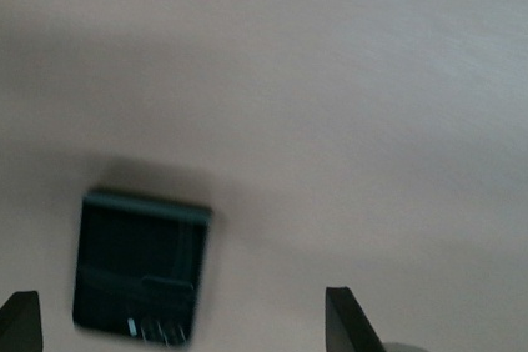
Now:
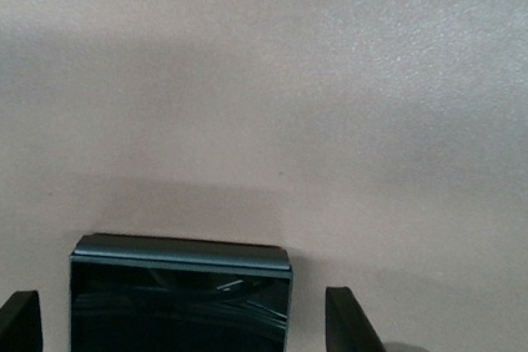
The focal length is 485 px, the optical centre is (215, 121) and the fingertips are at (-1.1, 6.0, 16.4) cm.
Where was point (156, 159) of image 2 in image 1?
[157, 137]
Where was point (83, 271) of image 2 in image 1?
[92, 210]
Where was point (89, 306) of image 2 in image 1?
[92, 232]
